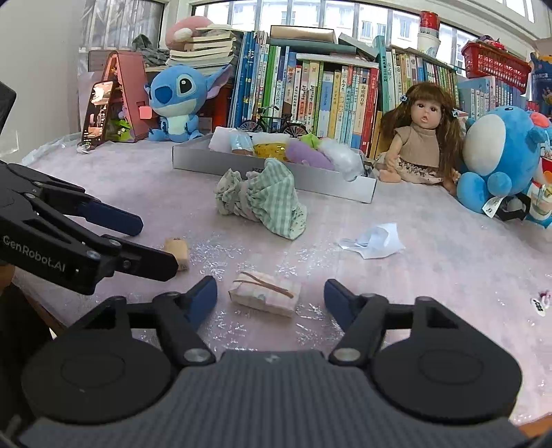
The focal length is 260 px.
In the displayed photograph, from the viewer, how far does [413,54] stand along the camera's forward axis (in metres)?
0.488

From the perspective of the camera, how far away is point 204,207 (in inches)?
10.90

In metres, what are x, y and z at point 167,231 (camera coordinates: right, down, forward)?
(-0.100, 0.010, 0.228)

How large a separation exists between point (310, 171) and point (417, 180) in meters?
0.281

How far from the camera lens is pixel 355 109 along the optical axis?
575 millimetres

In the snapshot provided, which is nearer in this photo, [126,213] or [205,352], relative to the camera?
[205,352]

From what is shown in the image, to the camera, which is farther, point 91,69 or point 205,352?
point 91,69

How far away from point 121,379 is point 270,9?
1.079 m

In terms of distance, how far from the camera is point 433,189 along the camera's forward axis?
0.446 m

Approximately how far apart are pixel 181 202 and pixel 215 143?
203 mm

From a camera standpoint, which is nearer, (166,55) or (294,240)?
(294,240)

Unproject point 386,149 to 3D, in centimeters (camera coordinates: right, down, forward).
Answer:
(26.3, -16.6, 54.0)

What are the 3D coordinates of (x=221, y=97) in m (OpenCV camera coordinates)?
(-0.132, -0.317, 0.599)

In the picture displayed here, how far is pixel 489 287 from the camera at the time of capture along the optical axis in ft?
0.604

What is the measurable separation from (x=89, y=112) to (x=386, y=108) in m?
0.750

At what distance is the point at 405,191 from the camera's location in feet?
1.326

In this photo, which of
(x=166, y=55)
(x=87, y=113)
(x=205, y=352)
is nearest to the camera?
(x=205, y=352)

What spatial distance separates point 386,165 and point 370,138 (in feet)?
0.485

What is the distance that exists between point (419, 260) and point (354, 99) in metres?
0.487

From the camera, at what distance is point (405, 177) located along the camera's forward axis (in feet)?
1.522

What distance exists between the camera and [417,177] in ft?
1.514

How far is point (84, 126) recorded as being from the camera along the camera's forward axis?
0.493 metres

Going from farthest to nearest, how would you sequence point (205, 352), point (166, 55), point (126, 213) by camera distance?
point (166, 55) > point (126, 213) > point (205, 352)
